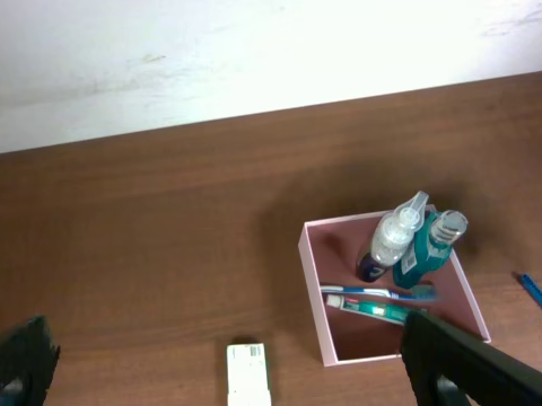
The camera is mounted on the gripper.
my fingertips and the teal bottle: how far apart, in cm? Tell me briefly.

The teal bottle is located 44.2 cm from the end effector's fingertips.

